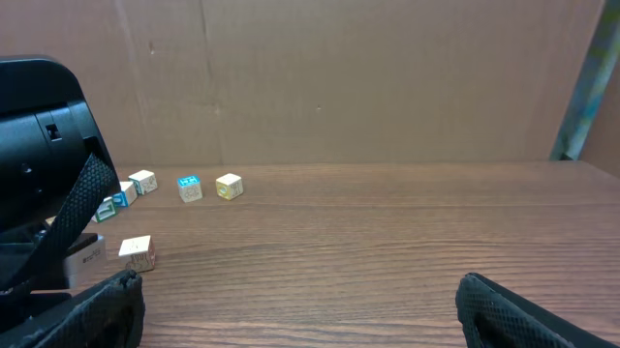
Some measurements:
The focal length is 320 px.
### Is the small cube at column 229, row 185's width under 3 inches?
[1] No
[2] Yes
[2] Yes

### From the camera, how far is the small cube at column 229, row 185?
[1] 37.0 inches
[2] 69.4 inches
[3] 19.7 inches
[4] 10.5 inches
[3] 19.7 inches

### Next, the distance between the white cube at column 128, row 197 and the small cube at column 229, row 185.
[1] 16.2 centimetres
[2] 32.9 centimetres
[1] 16.2 centimetres

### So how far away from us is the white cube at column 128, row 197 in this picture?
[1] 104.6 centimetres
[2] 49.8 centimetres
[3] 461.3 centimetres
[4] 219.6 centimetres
[2] 49.8 centimetres

